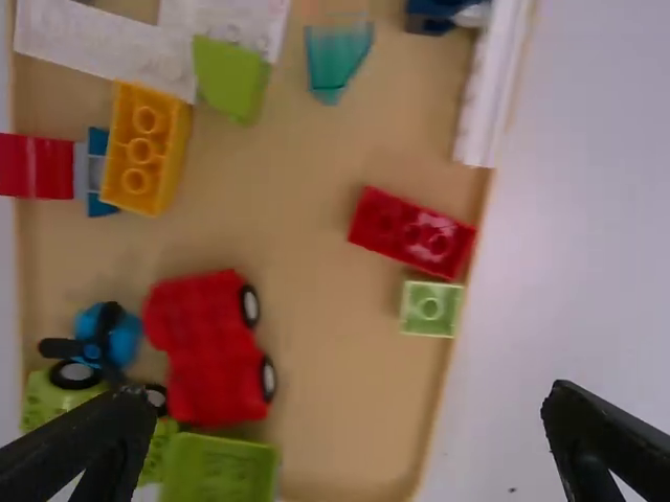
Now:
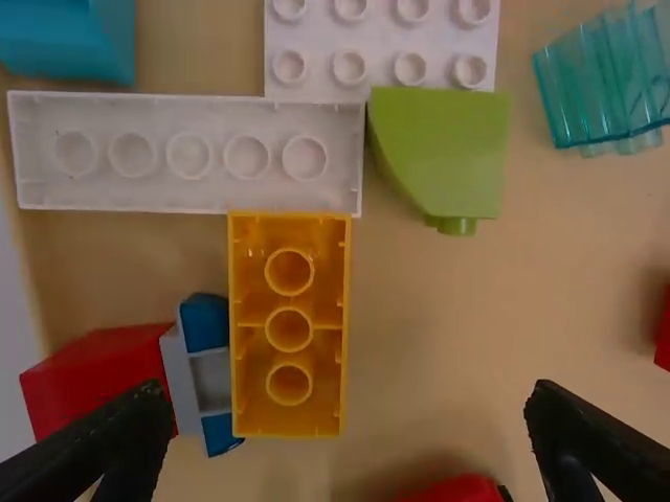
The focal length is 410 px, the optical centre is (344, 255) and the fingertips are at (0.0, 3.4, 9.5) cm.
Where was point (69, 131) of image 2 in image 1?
[49, 12]
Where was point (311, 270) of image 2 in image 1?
[156, 121]
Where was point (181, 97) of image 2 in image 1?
[110, 14]
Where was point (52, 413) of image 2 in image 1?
[9, 173]
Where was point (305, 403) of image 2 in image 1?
[141, 194]
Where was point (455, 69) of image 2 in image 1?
[256, 38]
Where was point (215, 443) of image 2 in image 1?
[93, 209]
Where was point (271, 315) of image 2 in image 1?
[132, 141]
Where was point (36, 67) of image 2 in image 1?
out of view
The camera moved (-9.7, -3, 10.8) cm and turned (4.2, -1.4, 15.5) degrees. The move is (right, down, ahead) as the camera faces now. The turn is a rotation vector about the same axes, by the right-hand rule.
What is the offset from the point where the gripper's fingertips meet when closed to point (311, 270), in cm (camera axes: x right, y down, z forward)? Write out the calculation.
In image 1: (156, 121)
Lens distortion: small
Corrected for the turn = (156, 121) rotated by (-4.2, 1.4, -15.5) degrees = (147, 206)
Parallax in x = 147 - 311 = -164 px
Pixels from centre = 147 - 344 = -197 px
Depth = (focal length * move right - pixels from centre * move ahead) / parallax = (410 * (-9.7) - (-197) * 10.8) / (-164) = (-3977 - (-2127.6)) / (-164) = -1849.4 / (-164) = 11.3 cm
Right of the camera = (x - centre x) * depth / focal length = (311 - 344) * 11.3 / 410 = -0.9 cm
Down from the camera = (y - centre y) * depth / focal length = (270 - 255) * 11.3 / 410 = 0.4 cm
Offset = (right, down, depth) - fingertips = (-0.9, 0.4, 11.3) - (0.0, 3.4, 9.5) = (-0.9, -3.0, 1.8) cm
Between the fingers? no
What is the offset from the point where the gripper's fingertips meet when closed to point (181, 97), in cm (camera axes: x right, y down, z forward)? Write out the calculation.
In image 1: (110, 14)
Lens distortion: small
Corrected for the turn = (110, 14) rotated by (-4.2, 1.4, -15.5) degrees = (81, 121)
Parallax in x = 81 - 181 = -100 px
Pixels from centre = 81 - 344 = -263 px
Depth = (focal length * move right - pixels from centre * move ahead) / parallax = (410 * (-9.7) - (-263) * 10.8) / (-100) = (-3977 - (-2840.4)) / (-100) = -1136.6 / (-100) = 11.4 cm
Right of the camera = (x - centre x) * depth / focal length = (181 - 344) * 11.4 / 410 = -4.5 cm
Down from the camera = (y - centre y) * depth / focal length = (97 - 255) * 11.4 / 410 = -4.4 cm
Offset = (right, down, depth) - fingertips = (-4.5, -4.4, 11.4) - (0.0, 3.4, 9.5) = (-4.5, -7.8, 1.9) cm
Between the fingers? no
